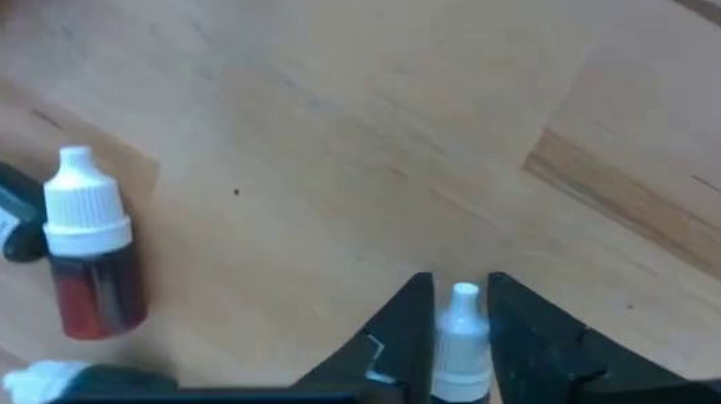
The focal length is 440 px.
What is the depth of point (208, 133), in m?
0.109
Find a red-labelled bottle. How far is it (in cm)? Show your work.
Position in the image: (90, 236)
Edges: (71, 147), (109, 336)
Span in the image = √((109 - 71)² + (336 - 147)²) = 193 px
Real span ≈ 4.9 cm
Distance from the camera = focal length × real span / span in the image = 440 × 4.9 / 193 = 11.2 cm
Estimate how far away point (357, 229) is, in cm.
11.0
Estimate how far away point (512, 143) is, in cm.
9.8
